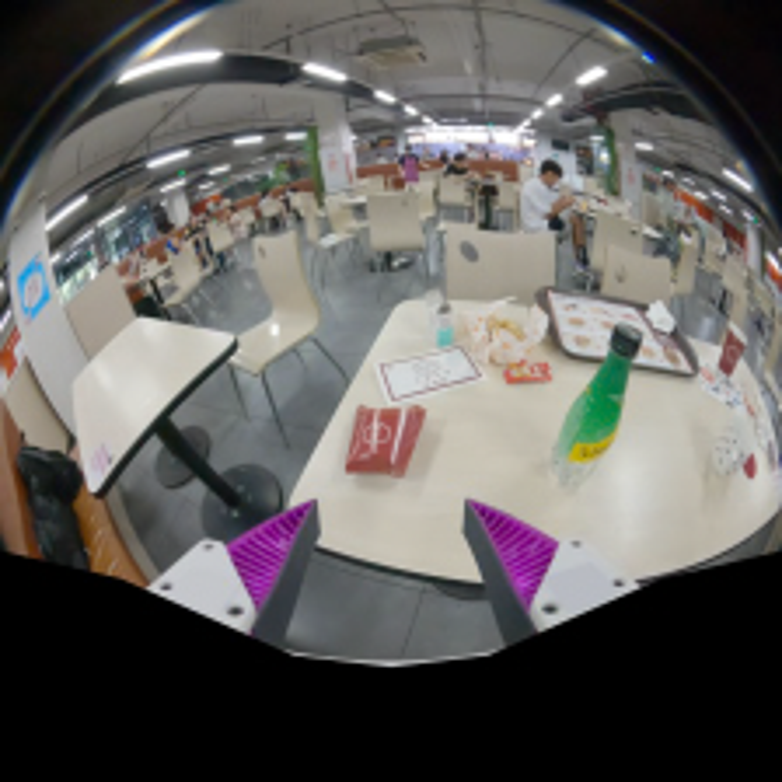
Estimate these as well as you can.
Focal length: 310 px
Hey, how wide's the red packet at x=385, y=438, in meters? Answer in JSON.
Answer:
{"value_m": 0.085}
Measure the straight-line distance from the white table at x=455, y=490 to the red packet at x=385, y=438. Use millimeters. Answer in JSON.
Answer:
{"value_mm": 109}
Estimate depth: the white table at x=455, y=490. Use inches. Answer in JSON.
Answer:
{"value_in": 13.9}
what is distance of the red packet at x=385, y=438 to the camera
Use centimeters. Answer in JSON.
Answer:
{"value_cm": 37.9}
